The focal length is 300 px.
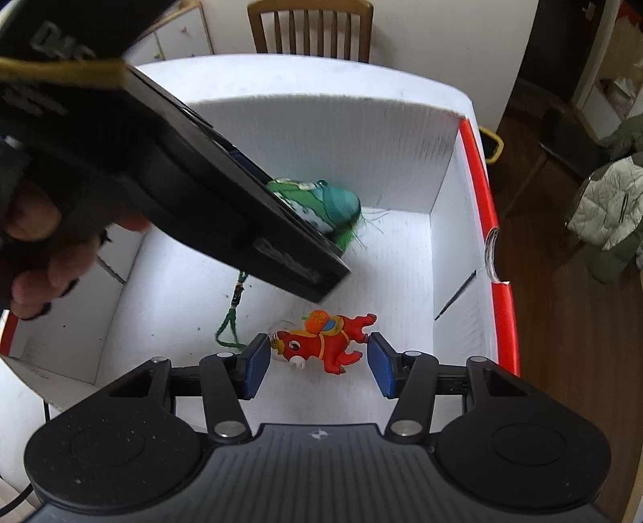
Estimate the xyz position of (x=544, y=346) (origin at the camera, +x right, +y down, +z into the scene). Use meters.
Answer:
(0.865, 0.297, 0.884)

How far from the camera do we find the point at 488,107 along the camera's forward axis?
37.49 inches

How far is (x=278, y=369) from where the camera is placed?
0.200m

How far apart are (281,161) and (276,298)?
0.353 ft

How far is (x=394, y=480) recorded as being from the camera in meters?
0.041

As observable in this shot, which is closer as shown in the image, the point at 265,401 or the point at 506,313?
the point at 506,313

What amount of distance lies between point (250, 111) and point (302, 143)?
4.6 cm

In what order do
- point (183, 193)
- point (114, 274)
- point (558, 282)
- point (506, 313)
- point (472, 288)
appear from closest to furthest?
point (183, 193) < point (506, 313) < point (472, 288) < point (114, 274) < point (558, 282)

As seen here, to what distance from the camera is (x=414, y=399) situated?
6.8cm

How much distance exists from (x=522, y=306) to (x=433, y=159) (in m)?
1.066

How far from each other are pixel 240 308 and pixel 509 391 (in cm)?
19.3

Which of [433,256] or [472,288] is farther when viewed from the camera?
[433,256]

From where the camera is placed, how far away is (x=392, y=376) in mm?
96

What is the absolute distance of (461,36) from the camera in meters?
0.740

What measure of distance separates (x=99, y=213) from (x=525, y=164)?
1882mm

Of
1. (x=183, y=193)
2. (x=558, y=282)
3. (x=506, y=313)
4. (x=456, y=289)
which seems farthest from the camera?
(x=558, y=282)

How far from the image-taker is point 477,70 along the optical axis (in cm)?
83.2

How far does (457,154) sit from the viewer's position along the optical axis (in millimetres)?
177

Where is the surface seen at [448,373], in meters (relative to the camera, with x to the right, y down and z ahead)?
(0.042, 0.034, 0.087)

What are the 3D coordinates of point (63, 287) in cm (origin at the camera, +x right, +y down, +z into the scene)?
(-10.3, 0.8, 8.9)

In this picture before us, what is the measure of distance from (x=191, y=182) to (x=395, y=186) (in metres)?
0.201

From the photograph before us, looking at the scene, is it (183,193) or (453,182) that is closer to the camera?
(183,193)

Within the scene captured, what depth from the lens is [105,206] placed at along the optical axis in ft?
0.259
